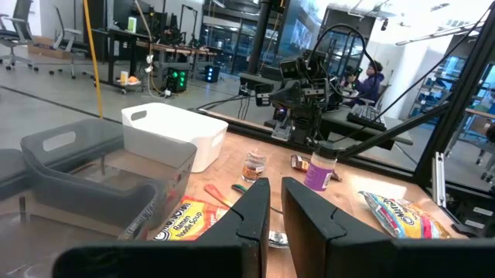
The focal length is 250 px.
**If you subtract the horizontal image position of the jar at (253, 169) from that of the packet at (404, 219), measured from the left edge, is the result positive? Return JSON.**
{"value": "yes"}

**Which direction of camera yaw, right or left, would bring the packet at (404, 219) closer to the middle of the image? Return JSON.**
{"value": "right"}

